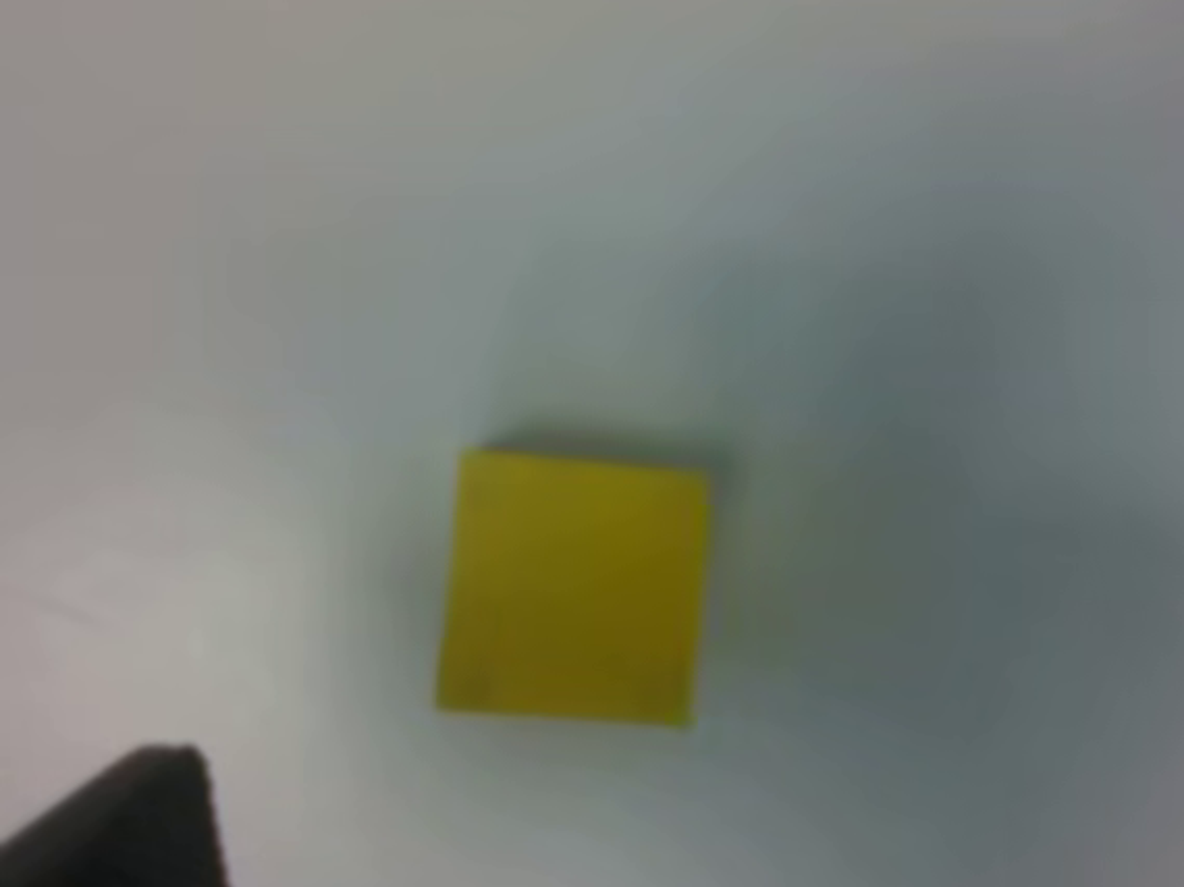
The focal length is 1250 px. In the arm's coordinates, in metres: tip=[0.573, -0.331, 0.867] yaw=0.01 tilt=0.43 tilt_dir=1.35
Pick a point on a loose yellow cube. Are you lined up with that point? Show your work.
Loose yellow cube: pixel (576, 584)
Spot straight below the gripper: (643, 696)
Error right in the image ≈ -0.010 m
Error up in the image ≈ 0.017 m
Image right, in the arm's axes = (cos(yaw), sin(yaw)) = (cos(0.01), sin(0.01)) = (1.000, 0.010)
Image up, in the arm's axes = (-sin(yaw), cos(yaw)) = (-0.010, 1.000)
Move = error right × image right + error up × image up = -0.010 × (1.000, 0.010) + 0.017 × (-0.010, 1.000) = (-0.010, 0.017) m
Goal = tip + move = (0.573, -0.331) + (-0.010, 0.017) = (0.563, -0.314) m
Distance to move = √((-0.010)² + 0.017²) = 0.01972 m
Lined up (within 0.02 m)? 0.01972 < 0.02, so yes
